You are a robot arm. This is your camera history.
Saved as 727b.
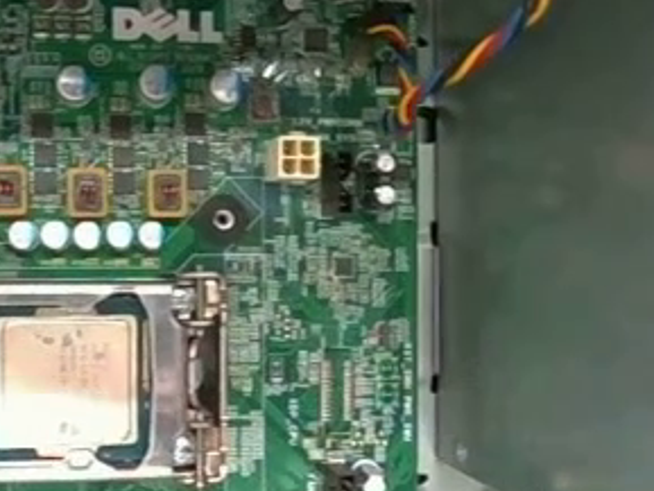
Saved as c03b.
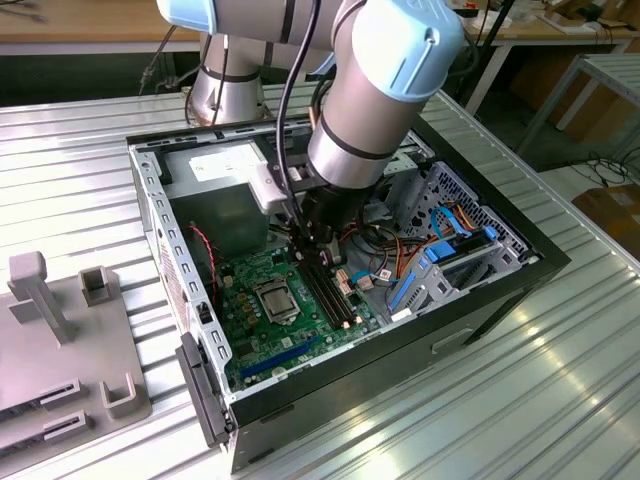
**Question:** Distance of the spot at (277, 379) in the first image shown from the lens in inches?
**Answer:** ~8.7 inches

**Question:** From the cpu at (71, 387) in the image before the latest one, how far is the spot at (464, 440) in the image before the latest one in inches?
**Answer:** ~3.8 inches

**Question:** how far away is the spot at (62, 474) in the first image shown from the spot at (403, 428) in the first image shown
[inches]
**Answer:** ~3.4 inches

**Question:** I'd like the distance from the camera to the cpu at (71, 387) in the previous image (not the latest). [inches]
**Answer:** ~7.9 inches

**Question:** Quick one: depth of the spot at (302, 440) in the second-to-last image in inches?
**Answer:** ~8.8 inches

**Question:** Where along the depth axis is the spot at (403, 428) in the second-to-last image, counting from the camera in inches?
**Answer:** ~9.1 inches

